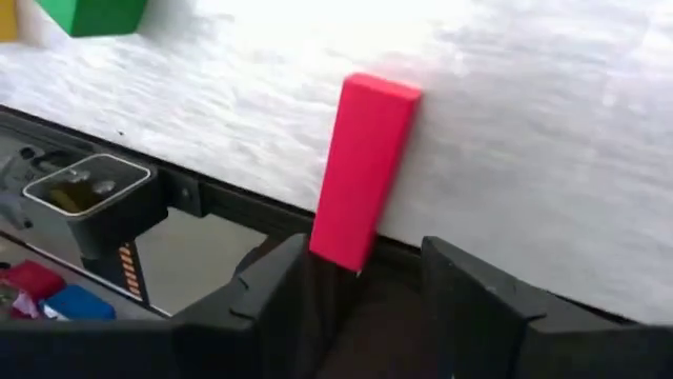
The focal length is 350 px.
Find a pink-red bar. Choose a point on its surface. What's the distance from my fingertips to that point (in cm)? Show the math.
Where the fingertips would meet: pixel (370, 250), depth ≈ 10.9 cm
Pink-red bar: pixel (363, 170), depth ≈ 12.5 cm
Forward = object depth - fingertip depth = 12.5 - 10.9 = 1.6 cm
Right of the fingertips ≈ -0.1 cm
Down from the fingertips ≈ -2.6 cm
Total distance = sqrt(forward^2 + right^2 + down^2) = sqrt(1.6^2 + (-0.1)^2 + (-2.6)^2) = 3.1 cm
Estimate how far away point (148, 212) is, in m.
0.186
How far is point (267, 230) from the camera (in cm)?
18.1
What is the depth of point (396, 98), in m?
0.109
